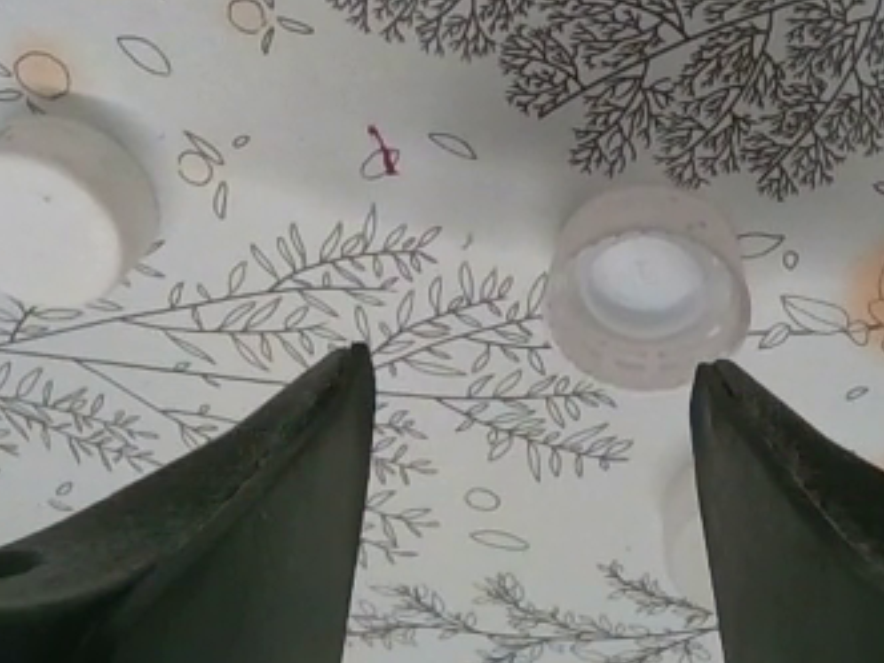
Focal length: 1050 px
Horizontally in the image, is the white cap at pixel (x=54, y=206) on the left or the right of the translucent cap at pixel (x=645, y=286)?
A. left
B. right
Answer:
A
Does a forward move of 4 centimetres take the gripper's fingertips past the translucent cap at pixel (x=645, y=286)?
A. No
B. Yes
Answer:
B
